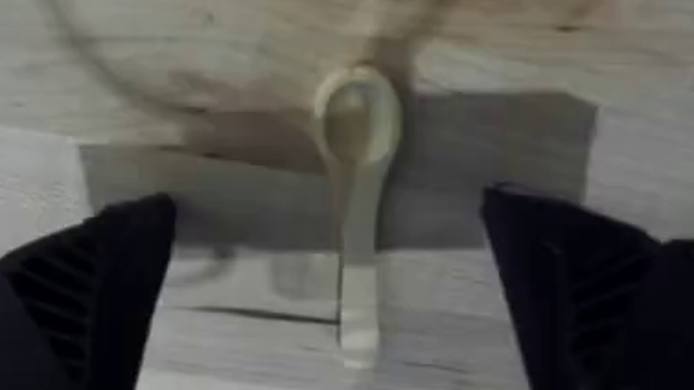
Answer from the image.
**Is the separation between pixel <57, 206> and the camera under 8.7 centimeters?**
no

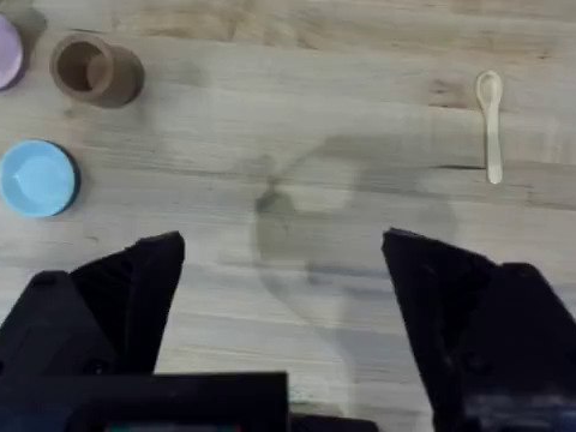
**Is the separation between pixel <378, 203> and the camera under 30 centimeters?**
no

